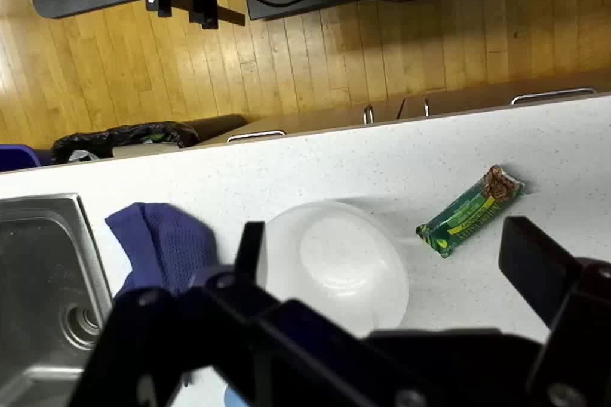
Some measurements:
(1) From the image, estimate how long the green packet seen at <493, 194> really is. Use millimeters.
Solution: 127 mm
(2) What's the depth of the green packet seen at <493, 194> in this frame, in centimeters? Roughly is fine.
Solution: 53 cm
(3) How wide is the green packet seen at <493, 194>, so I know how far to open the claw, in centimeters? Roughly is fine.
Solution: 5 cm
